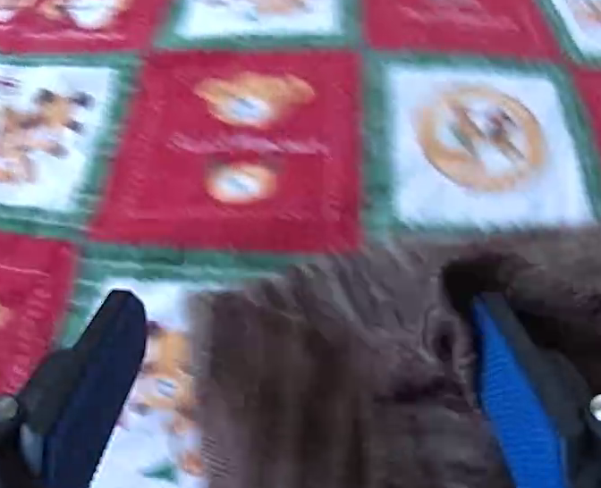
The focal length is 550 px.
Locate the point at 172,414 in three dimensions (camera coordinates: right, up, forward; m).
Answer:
(-0.036, -0.050, 0.150)

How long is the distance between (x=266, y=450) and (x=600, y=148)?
0.167 m

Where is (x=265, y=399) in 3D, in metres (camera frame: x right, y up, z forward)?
(-0.008, -0.038, 0.130)

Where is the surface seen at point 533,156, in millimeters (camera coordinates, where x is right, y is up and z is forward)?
(87, 30, 190)

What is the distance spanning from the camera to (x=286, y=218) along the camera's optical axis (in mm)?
180

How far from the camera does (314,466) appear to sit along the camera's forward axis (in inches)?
4.82

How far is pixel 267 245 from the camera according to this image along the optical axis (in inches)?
6.90

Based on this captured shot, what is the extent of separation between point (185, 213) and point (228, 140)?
0.034 meters

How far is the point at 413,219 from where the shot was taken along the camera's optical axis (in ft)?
0.582

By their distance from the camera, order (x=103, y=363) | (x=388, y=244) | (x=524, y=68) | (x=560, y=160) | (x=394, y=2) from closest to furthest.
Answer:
(x=103, y=363) → (x=388, y=244) → (x=560, y=160) → (x=524, y=68) → (x=394, y=2)

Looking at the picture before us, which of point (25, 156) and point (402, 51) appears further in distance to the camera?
point (402, 51)

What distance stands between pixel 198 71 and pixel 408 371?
15.0 centimetres

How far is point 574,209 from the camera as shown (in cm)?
17.8

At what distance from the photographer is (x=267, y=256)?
17.3 cm

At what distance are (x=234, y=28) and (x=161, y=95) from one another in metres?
0.050

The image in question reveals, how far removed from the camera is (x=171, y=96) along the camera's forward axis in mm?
212

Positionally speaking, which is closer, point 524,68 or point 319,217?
point 319,217

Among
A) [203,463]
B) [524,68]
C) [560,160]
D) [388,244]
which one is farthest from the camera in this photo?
[524,68]

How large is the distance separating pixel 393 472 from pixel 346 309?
0.047 m

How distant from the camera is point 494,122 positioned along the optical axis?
198 mm

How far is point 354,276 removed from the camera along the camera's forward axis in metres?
0.155

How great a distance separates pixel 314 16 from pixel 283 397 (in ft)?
0.579
